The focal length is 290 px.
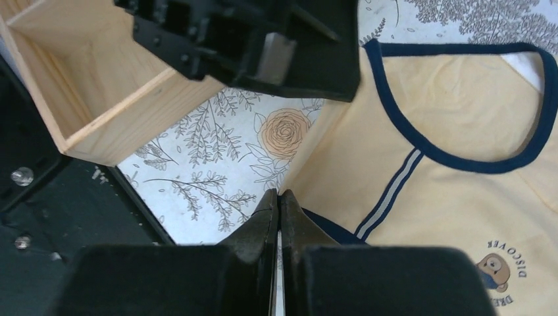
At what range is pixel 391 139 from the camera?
200 mm

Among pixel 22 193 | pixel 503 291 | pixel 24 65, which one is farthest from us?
pixel 22 193

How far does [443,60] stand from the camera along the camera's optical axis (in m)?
0.21

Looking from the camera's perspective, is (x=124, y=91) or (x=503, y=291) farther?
(x=124, y=91)

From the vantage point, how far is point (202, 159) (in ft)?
0.71

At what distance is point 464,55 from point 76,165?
31.1 centimetres

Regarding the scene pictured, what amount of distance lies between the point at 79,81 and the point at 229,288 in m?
0.27

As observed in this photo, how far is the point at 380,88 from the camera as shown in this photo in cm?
20.9

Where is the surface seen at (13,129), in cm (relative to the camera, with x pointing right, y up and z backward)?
(-22.1, 2.6, -23.2)

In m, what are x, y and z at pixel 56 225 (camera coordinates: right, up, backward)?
(-0.173, -0.049, -0.216)

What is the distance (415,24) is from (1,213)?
35.3 cm

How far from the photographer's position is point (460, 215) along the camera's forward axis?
183 mm

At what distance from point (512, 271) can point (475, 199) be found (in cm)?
4.7

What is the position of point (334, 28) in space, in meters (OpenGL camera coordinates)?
(0.020, 0.050, -0.106)

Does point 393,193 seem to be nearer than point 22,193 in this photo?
Yes

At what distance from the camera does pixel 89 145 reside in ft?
0.60

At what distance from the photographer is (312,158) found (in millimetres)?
205

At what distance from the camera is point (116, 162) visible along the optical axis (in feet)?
0.72

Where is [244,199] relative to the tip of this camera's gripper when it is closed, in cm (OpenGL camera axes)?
(-2.6, -0.9, -5.7)

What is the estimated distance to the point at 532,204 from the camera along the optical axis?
0.584 feet

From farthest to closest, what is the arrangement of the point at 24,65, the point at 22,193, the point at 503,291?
the point at 22,193
the point at 24,65
the point at 503,291

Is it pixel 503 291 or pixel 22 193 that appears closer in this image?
pixel 503 291

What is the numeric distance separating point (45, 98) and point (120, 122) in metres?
0.06

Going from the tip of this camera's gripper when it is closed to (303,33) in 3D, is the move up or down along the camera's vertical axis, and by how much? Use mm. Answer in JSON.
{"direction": "up", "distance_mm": 62}

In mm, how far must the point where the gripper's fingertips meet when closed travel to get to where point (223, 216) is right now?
73

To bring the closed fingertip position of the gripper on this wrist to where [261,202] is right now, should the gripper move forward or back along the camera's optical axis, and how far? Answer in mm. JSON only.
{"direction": "back", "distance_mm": 26}

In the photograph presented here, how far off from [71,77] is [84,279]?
27.2cm
